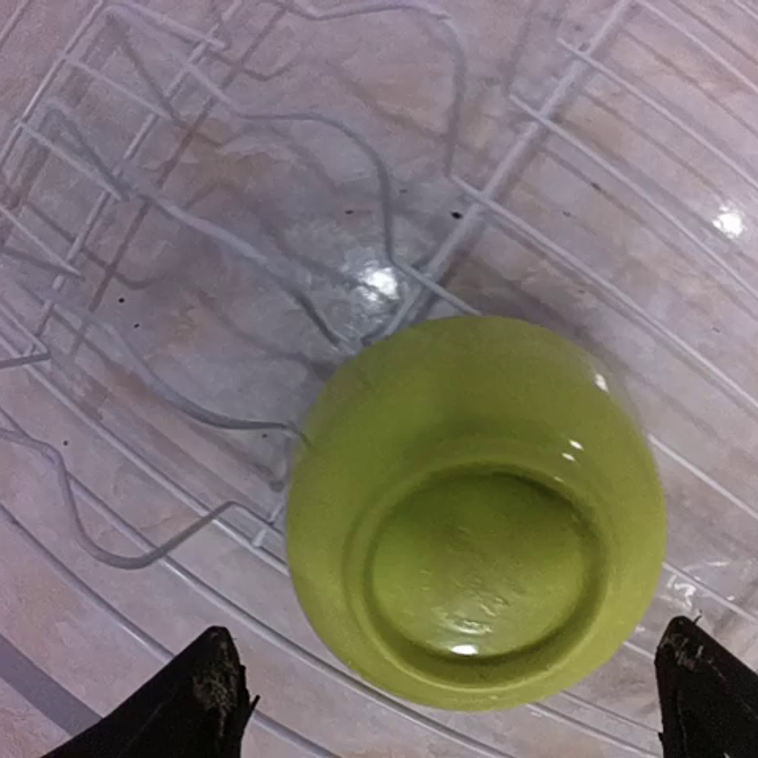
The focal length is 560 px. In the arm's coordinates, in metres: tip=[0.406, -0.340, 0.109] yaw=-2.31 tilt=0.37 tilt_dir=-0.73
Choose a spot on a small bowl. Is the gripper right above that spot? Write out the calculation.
Small bowl: pixel (479, 521)
Spot straight below the gripper: (447, 602)
Error right in the picture ≈ 0.007 m
Error up in the picture ≈ 0.019 m
Picture right, in the arm's axes = (cos(yaw), sin(yaw)) = (cos(-2.31), sin(-2.31)) = (-0.674, -0.739)
Picture up, in the arm's axes = (-sin(yaw), cos(yaw)) = (0.739, -0.674)
Move = error right × picture right + error up × picture up = 0.007 × (-0.674, -0.739) + 0.019 × (0.739, -0.674) = (0.009, -0.018) m
Target = tip + move = (0.406, -0.340) + (0.009, -0.018) = (0.415, -0.358) m
Length of the move = √(0.009² + (-0.018)²) = 0.02012 m
Lined up (within 0.02 m)? 0.02012 ≥ 0.02, so no
